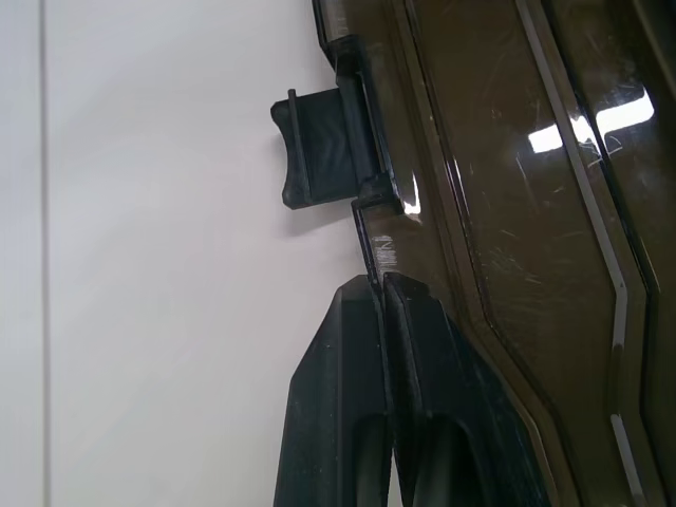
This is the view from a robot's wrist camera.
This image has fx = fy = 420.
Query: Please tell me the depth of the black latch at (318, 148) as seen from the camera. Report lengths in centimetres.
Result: approx. 11.5 cm
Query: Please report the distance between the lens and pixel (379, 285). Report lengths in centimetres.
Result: approx. 9.5 cm
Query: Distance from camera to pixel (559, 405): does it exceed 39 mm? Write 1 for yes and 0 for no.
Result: 1
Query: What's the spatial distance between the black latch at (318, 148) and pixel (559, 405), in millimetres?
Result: approx. 88 mm
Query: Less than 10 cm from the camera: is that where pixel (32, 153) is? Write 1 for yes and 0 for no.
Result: 0
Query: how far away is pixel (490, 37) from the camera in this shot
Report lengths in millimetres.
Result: approx. 116 mm
